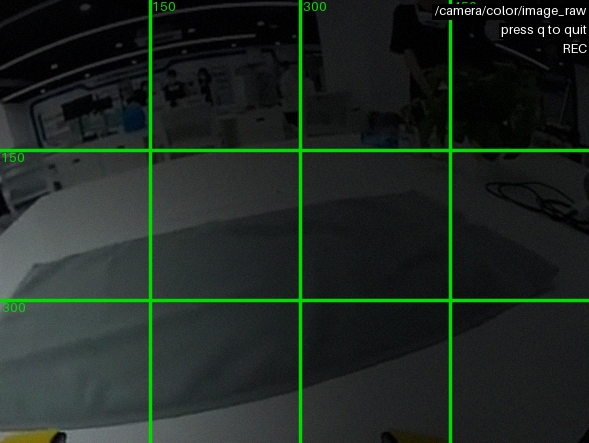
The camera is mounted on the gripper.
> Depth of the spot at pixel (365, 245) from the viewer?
42 cm
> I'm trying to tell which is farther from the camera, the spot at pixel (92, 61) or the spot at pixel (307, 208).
the spot at pixel (92, 61)
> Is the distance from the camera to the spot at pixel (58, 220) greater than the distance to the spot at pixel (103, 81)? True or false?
false
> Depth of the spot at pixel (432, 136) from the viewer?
80 cm
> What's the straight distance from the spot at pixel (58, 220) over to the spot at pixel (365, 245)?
69 cm
